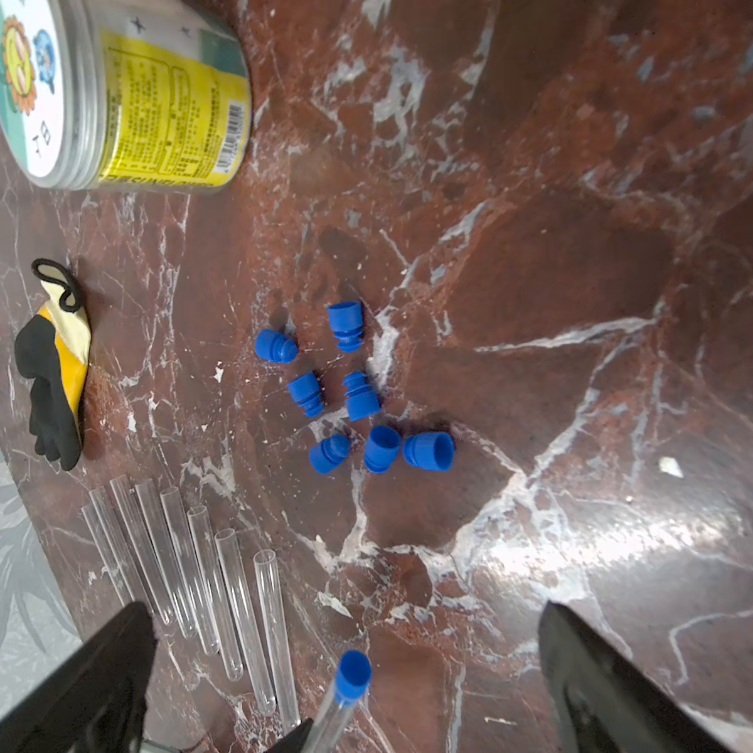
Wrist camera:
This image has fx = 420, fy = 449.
> Gripper needs to face the jar near (115, 80). What's the shift across and up/down?
Left 3.5 in, up 4.4 in
> The blue stopper near (429, 450) sideways from the fingers: how far?
Right 1.4 in
> tcp to the jar near (115, 80) along the approach axis, how far
5.2 in
